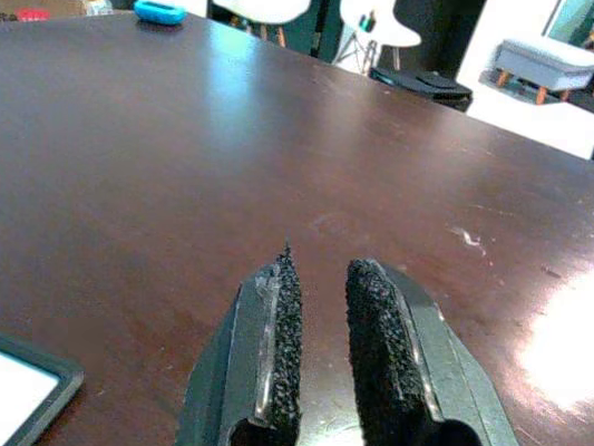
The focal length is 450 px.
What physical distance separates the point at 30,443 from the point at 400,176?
324mm

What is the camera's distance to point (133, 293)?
0.218 meters

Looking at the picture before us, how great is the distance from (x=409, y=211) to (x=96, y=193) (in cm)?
22.3

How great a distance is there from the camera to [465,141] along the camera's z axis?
485 mm

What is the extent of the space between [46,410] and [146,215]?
14.0 cm

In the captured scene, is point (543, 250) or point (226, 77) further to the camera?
point (226, 77)

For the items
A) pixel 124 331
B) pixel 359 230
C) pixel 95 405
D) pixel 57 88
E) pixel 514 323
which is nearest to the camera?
pixel 95 405

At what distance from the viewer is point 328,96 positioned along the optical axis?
531 mm

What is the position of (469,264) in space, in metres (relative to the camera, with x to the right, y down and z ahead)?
(0.113, 0.027, 0.299)

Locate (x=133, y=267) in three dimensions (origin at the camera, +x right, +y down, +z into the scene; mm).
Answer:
(-86, 23, 234)

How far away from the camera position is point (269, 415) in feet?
0.216

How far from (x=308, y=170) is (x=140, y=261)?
0.567ft

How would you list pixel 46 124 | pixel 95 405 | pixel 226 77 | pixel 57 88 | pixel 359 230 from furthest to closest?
pixel 226 77
pixel 57 88
pixel 46 124
pixel 359 230
pixel 95 405

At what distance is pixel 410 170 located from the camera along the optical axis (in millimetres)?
409

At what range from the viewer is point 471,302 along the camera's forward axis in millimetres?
265

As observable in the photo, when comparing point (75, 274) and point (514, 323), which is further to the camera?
point (514, 323)

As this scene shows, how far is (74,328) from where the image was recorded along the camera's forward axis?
0.193 meters

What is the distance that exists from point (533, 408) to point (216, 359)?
0.635 feet

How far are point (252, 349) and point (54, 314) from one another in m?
0.160

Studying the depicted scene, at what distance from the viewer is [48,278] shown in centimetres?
21.6

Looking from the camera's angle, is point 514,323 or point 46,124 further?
point 46,124

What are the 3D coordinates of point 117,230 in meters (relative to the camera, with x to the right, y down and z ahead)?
(-0.104, 0.004, 0.258)

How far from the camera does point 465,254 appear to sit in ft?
1.014
